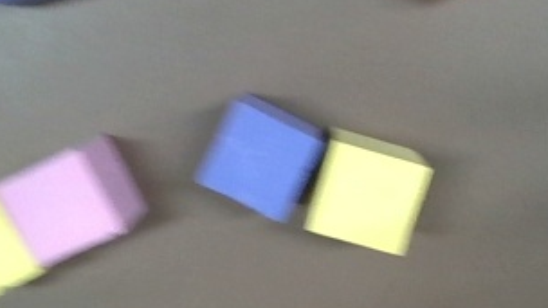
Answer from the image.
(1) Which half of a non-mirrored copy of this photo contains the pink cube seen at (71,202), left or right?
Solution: left
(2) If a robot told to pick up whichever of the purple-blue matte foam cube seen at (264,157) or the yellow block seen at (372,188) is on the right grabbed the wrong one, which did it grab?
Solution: the purple-blue matte foam cube
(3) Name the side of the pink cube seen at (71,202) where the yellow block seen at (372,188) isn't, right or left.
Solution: left
